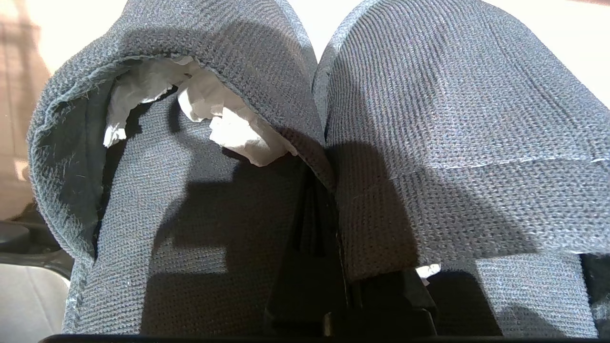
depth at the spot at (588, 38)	448 millimeters
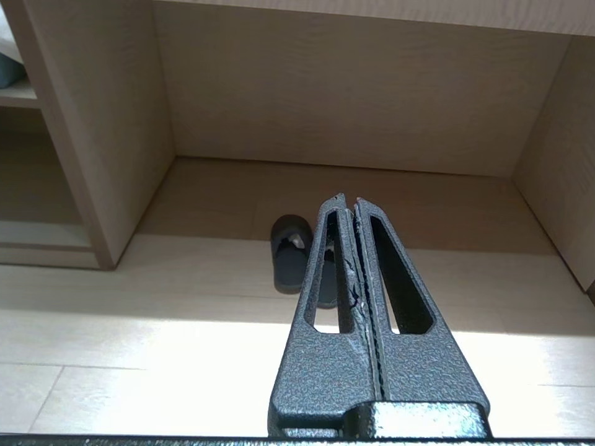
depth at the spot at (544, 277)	998 millimeters
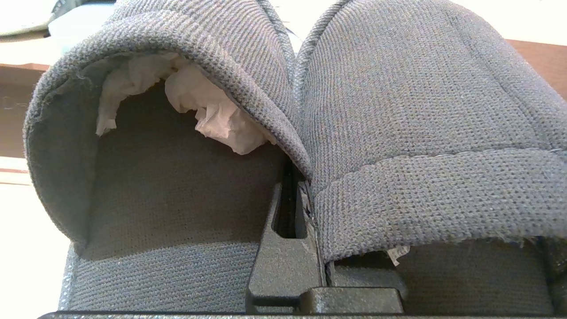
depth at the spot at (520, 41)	657 millimeters
